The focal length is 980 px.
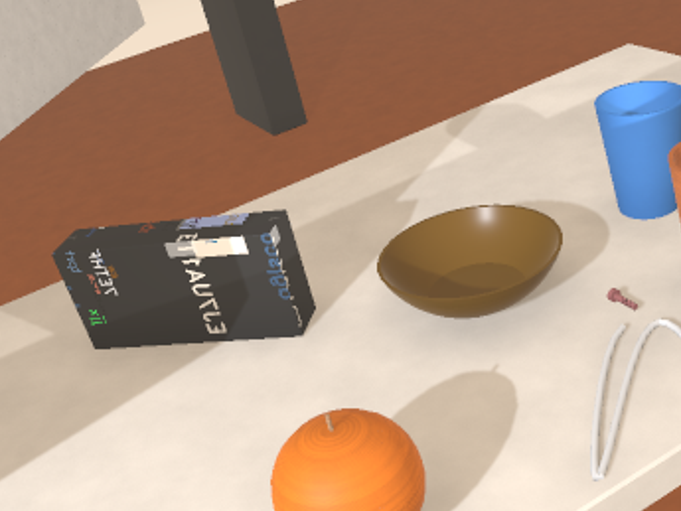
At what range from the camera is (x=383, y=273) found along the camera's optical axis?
726 millimetres

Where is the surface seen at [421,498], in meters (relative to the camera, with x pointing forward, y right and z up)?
(0.511, 0.042, -0.128)

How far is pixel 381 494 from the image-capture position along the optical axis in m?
0.49

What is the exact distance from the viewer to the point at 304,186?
99.3cm

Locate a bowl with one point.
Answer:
(470, 259)

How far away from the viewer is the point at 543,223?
73.7cm

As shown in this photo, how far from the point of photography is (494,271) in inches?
29.66

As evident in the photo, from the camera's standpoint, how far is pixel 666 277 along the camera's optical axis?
695mm

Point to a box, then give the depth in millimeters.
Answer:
(188,281), 744 millimeters

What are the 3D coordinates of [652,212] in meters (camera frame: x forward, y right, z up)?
(0.770, 0.250, 0.035)

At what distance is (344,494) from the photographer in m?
0.49

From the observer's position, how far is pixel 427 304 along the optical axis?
67.9 centimetres
